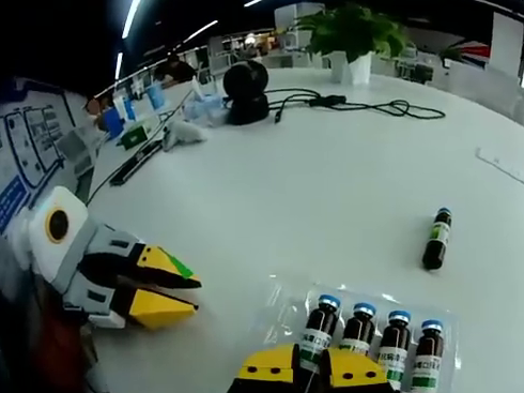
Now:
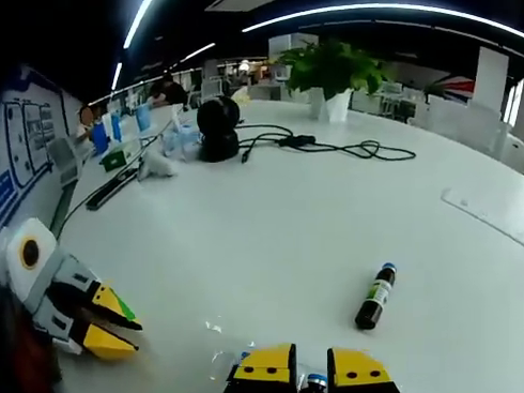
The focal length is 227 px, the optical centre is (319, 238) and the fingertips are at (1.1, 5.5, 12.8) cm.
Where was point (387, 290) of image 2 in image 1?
[447, 232]
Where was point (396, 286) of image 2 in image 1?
[453, 229]
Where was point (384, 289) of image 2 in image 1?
[445, 231]
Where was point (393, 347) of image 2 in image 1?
[457, 286]
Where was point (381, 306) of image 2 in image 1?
[445, 246]
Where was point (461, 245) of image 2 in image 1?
[500, 198]
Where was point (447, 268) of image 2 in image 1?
[491, 217]
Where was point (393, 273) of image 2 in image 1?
[449, 217]
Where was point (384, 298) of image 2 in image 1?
[446, 238]
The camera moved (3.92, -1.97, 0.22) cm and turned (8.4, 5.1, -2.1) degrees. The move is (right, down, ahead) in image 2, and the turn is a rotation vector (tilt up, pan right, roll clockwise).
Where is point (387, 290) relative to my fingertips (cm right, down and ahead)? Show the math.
In image 1: (447, 232)
Lens distortion: too large to triangulate
Depth ≈ 18.8 cm
Right of the camera ≈ 5.9 cm
Down from the camera ≈ 4.6 cm
Offset = (right, down, depth) − fingertips = (5.9, 4.6, 18.8) − (1.1, 5.5, 12.8) = (4.8, -0.9, 6.0) cm
Between the fingers? no
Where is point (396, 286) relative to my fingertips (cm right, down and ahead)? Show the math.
In image 1: (453, 229)
Lens distortion: too large to triangulate
Depth ≈ 21.1 cm
Right of the camera ≈ 7.6 cm
Down from the camera ≈ 4.7 cm
Offset = (right, down, depth) − fingertips = (7.6, 4.7, 21.1) − (1.1, 5.5, 12.8) = (6.5, -0.8, 8.3) cm
Between the fingers? no
